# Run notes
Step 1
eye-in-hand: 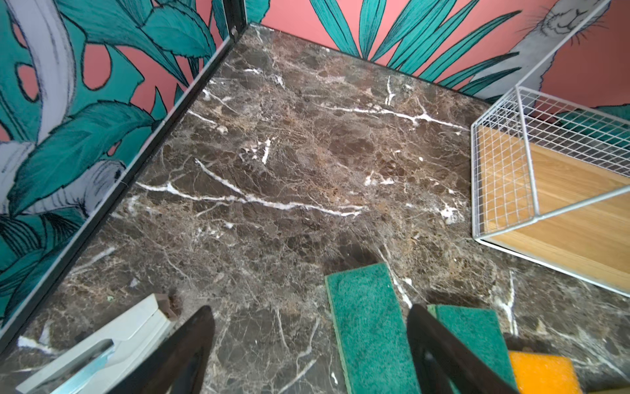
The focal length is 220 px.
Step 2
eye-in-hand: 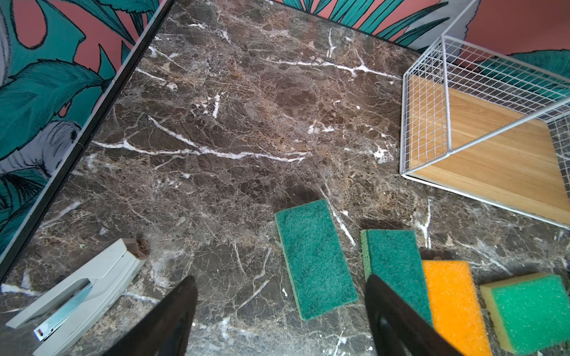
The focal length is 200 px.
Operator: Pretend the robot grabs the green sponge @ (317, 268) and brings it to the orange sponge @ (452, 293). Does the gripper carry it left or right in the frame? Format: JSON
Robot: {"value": "right"}
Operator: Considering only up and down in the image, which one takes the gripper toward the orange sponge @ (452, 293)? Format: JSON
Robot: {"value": "down"}
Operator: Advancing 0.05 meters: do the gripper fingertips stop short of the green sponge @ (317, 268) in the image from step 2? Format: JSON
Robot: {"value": true}
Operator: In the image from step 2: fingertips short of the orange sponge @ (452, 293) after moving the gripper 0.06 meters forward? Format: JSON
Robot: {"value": true}
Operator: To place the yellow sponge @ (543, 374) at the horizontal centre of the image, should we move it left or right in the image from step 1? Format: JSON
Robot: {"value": "left"}
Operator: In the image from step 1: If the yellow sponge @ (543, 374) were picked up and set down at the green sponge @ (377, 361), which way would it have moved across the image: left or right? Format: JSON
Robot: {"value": "left"}
